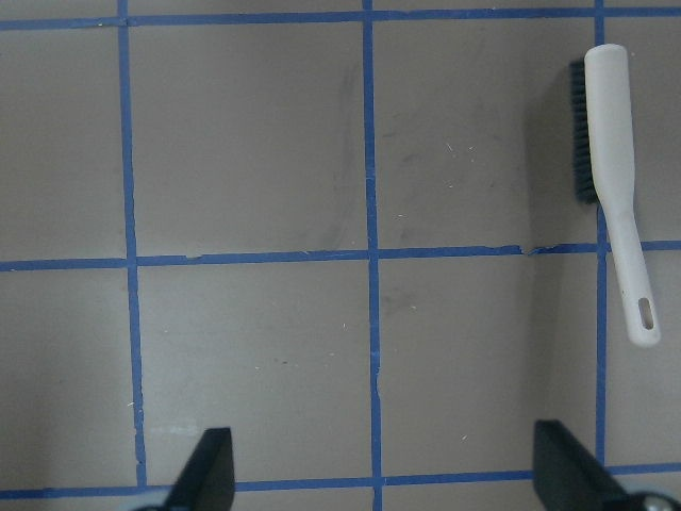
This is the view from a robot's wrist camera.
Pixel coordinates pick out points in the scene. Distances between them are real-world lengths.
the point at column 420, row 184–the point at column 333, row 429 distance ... 0.27 m
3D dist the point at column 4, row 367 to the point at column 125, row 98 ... 0.30 m
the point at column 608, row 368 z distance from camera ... 0.52 m
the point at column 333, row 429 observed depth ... 0.52 m
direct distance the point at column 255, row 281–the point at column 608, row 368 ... 0.38 m
